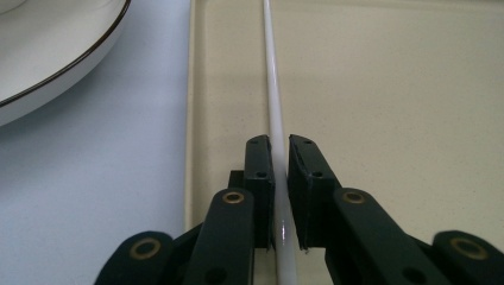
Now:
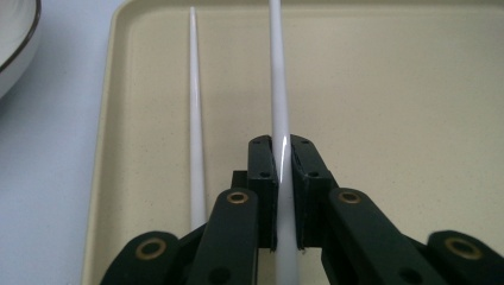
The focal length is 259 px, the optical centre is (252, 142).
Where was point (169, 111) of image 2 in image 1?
[247, 90]
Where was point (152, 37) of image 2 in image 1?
[227, 15]
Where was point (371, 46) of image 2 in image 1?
[446, 42]
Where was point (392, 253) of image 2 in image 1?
on the gripper
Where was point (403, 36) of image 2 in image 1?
[481, 33]
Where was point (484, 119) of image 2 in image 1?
out of view
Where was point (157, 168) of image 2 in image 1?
[239, 144]
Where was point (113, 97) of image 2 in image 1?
[197, 72]
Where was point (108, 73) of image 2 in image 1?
[193, 47]
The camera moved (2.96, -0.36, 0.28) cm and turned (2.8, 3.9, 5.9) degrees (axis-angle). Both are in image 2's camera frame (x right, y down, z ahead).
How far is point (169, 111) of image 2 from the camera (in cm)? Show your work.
Same point in image 1: (247, 90)
Lens distortion: small
Corrected for the turn = (247, 90) rotated by (-2.8, -3.9, -5.9) degrees = (225, 105)
Disparity in x = 225 - 169 = 56 px
Pixels from centre = 225 - 252 = -27 px
Depth = (focal length * move right - pixels from centre * move ahead) / disparity = (259 * 2.96 - (-27) * 0.28) / 56 = (766.64 - (-7.56)) / 56 = 774.2 / 56 = 13.8 cm
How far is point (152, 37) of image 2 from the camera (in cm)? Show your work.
Same point in image 1: (227, 15)
Lens distortion: small
Corrected for the turn = (227, 15) rotated by (-2.8, -3.9, -5.9) degrees = (198, 33)
Disparity in x = 198 - 152 = 46 px
Pixels from centre = 198 - 252 = -54 px
Depth = (focal length * move right - pixels from centre * move ahead) / disparity = (259 * 2.96 - (-54) * 0.28) / 46 = (766.64 - (-15.12)) / 46 = 781.76 / 46 = 17.0 cm
